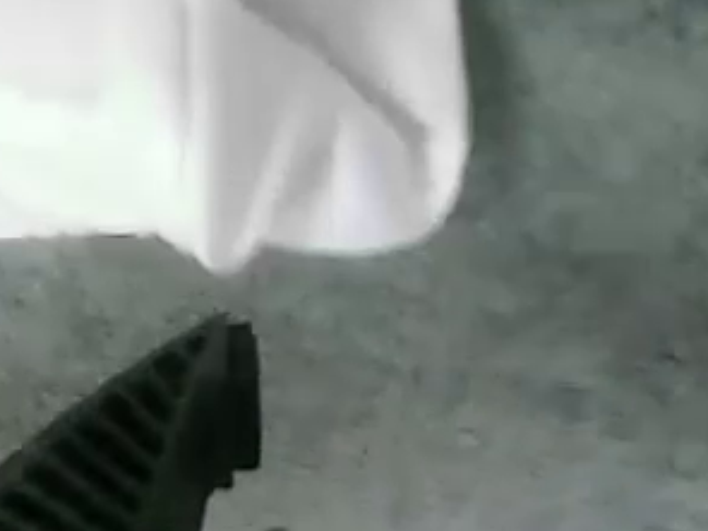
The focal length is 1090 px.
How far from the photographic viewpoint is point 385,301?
0.606ft

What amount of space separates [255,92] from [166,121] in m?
0.016

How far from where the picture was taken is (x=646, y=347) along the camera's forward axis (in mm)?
179

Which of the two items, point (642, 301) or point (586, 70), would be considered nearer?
point (586, 70)

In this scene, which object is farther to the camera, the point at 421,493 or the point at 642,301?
the point at 421,493

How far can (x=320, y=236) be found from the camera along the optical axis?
177mm

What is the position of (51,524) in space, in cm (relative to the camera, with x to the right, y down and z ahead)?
(-2.7, 2.3, 9.7)

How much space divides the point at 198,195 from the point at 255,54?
29 millimetres

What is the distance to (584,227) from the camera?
0.166m

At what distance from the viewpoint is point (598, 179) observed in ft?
0.526

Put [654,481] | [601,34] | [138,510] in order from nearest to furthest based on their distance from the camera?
[138,510]
[601,34]
[654,481]

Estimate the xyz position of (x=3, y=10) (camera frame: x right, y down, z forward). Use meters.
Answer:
(-0.053, -0.038, 0.161)

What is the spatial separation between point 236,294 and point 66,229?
0.032 meters

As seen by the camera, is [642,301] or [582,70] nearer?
[582,70]

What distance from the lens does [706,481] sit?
19.6 cm

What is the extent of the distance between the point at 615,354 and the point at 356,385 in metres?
0.047

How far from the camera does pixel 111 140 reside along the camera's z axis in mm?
173

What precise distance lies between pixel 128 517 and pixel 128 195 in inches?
3.49

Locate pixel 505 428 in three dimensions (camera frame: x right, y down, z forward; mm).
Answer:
(27, 29, 199)

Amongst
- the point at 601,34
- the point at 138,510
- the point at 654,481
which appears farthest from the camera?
the point at 654,481

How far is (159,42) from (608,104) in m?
0.065

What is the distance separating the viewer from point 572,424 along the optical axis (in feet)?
0.638

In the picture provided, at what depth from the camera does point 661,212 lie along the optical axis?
0.162 meters
